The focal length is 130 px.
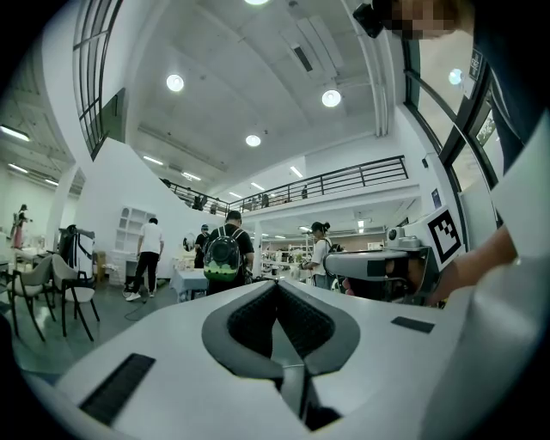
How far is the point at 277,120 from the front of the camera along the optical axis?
5.86 metres

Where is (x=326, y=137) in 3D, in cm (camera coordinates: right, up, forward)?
(259.9, 408.8, 583.8)

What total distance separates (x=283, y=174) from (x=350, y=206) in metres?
6.41

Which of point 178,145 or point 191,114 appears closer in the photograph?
point 191,114

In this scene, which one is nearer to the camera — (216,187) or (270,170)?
(270,170)

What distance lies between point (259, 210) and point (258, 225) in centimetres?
78.7

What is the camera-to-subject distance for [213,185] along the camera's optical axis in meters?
11.03

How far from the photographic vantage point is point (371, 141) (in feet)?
15.57

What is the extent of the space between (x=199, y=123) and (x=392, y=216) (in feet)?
40.22

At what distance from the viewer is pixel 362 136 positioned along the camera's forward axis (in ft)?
16.31

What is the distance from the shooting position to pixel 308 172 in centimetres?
640.1

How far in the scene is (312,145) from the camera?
624.6cm

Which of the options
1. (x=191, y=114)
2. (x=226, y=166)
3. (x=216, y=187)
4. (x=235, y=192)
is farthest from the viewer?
(x=235, y=192)

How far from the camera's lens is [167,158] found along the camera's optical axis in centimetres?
721.7

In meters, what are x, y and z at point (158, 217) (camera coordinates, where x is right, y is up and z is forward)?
(-4.258, -0.036, 3.759)

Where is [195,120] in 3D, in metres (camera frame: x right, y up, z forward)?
(-4.181, 5.023, 5.179)

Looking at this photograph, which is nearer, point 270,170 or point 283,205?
point 283,205

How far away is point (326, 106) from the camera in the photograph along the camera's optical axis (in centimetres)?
488.0

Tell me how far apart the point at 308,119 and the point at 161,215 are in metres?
7.99

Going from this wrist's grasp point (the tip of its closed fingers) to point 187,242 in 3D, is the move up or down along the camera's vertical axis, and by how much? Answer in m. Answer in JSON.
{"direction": "down", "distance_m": 1.053}

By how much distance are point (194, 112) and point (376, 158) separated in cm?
872.6

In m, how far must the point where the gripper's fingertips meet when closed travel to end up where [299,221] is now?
6.80

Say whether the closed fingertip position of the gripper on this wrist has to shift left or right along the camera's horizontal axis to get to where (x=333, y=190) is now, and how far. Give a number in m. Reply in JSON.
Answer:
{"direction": "right", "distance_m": 2.538}

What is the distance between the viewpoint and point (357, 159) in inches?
198.31

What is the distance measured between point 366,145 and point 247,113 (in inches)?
235.58

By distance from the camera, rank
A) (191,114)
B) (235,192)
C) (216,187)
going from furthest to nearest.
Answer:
(235,192), (216,187), (191,114)

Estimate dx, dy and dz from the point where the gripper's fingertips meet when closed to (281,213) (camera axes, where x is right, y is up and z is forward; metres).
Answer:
(0.260, 0.212, 5.994)
